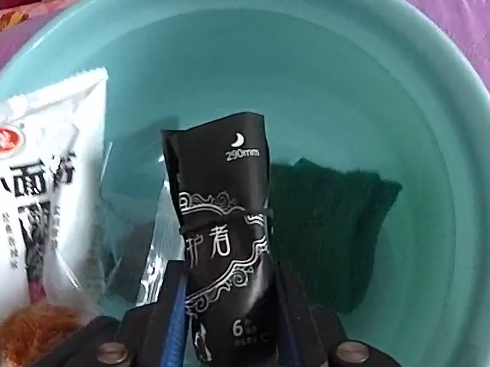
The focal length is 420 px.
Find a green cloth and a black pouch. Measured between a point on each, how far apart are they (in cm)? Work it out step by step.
Green cloth: at (330, 214), depth ~ 18.5 cm
Black pouch: at (216, 162), depth ~ 12.3 cm
Offset in the image plane ~ 5.4 cm
Depth offset = 18.5 - 12.3 = 6.2 cm
Straight-line distance = sqrt(offset in the image plane**2 + depth offset**2) = sqrt(5.4**2 + 6.2**2) = 8.2 cm
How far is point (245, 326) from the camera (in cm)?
10.7
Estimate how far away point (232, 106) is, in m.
0.251
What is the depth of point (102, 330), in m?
0.111
